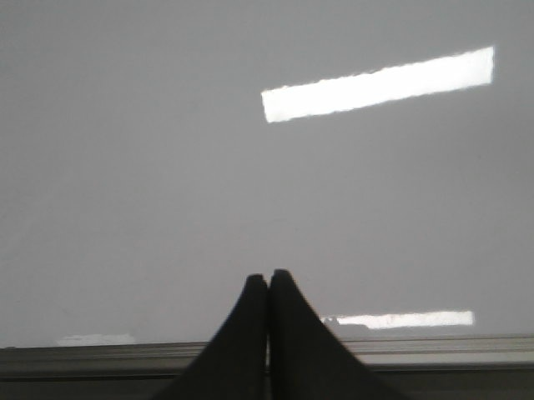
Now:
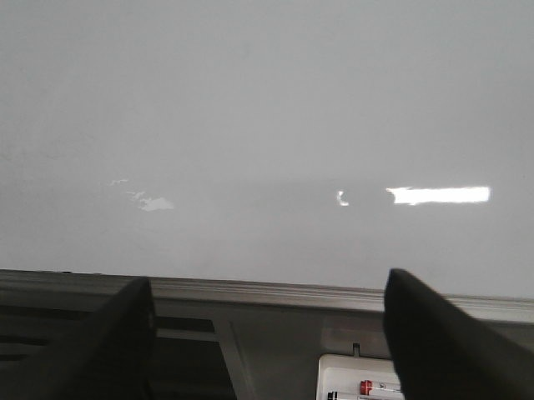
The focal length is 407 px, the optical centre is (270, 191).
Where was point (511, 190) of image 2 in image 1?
[458, 216]
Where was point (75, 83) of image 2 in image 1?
[23, 144]
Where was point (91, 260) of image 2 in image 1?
[9, 330]
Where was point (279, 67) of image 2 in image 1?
[225, 118]
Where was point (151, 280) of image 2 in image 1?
[76, 349]
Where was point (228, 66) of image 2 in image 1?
[176, 119]
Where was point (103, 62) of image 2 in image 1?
[55, 124]
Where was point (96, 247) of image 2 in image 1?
[17, 313]
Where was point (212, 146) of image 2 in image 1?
[157, 194]
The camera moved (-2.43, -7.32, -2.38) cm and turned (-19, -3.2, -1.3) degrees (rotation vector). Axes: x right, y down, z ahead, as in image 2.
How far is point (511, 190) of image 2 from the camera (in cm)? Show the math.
Match in image 1: (458, 216)
Lens distortion: small
Corrected for the turn = (458, 216) rotated by (19, 3.2, 1.3) degrees = (495, 82)
Parallax in y = 82 - 190 = -108 px
Pixels from centre = 82 - 191 = -109 px
Depth = (focal length · move down - pixels from centre · move ahead) / parallax = (407 · (-7.32) - (-109) · (-2.38)) / (-108) = (-2979.24 - 259.42) / (-108) = -3238.66 / (-108) = 30.0 cm
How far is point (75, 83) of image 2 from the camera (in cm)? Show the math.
Match in image 1: (23, 144)
Lens distortion: small
Corrected for the turn = (23, 144) rotated by (19, 3.2, 1.3) degrees = (33, -6)
Parallax in y = -6 - 83 = -89 px
Pixels from centre = -6 - 191 = -197 px
Depth = (focal length · move down - pixels from centre · move ahead) / parallax = (407 · (-7.32) - (-197) · (-2.38)) / (-89) = (-2979.24 - 468.86) / (-89) = -3448.1 / (-89) = 38.7 cm
